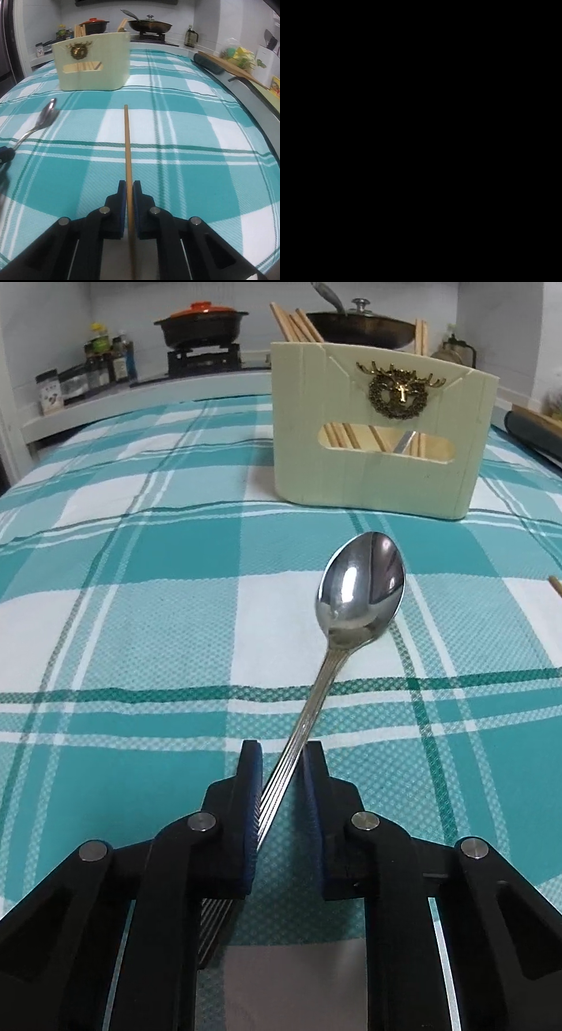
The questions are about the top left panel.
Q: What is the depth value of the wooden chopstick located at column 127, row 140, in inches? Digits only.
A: 6.2
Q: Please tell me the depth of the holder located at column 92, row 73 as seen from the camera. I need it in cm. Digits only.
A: 22.7
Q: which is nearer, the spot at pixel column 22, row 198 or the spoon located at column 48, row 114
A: spot at pixel column 22, row 198
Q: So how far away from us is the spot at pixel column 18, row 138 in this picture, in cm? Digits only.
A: 15.4
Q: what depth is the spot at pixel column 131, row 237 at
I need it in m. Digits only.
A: 0.088
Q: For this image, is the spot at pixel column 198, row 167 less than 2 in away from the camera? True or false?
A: false
